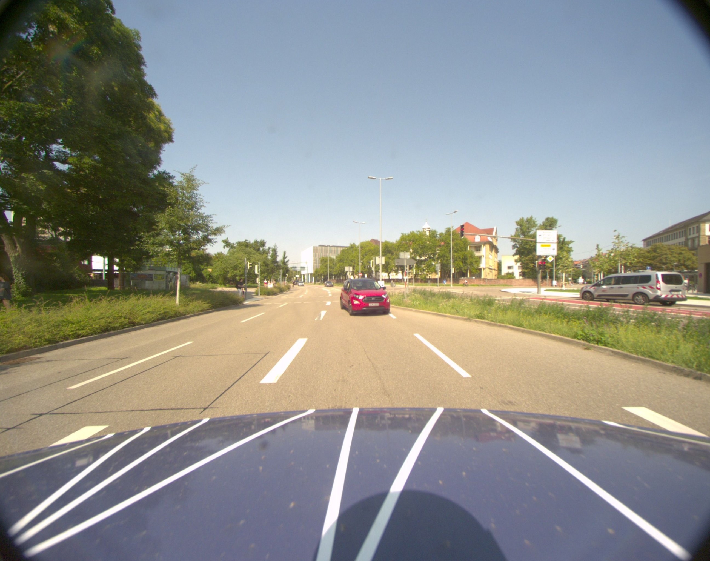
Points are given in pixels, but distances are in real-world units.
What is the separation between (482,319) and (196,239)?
1306 cm

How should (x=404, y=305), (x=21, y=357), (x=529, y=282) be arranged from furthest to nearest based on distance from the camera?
1. (x=529, y=282)
2. (x=404, y=305)
3. (x=21, y=357)

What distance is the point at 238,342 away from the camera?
7033mm

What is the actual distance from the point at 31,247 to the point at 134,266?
5303 mm

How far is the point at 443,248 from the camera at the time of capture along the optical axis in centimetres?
7777

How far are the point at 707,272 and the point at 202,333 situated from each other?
135 ft

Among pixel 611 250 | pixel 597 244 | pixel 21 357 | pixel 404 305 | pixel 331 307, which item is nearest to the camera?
pixel 21 357

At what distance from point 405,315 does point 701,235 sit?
4692 inches

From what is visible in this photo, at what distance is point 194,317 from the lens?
11.7m

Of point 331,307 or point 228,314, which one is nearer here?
point 228,314

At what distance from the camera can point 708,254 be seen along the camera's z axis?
22.8 metres

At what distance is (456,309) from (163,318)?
39.8ft

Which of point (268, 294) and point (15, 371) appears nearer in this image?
point (15, 371)

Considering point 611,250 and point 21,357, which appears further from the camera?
point 611,250

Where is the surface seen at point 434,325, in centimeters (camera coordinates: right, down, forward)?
(279, 151, 888)

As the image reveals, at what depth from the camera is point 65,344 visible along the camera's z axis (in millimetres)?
6730

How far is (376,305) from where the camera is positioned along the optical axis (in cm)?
1071

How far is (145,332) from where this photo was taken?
8.79m

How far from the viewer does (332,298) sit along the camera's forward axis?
22685mm

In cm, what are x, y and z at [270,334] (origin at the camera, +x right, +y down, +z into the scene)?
(-277, 166, 805)

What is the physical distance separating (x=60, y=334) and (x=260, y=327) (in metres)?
5.07

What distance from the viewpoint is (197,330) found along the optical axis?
909 cm

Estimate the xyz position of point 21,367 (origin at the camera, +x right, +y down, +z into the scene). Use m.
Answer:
(-7.17, 1.80, 5.34)
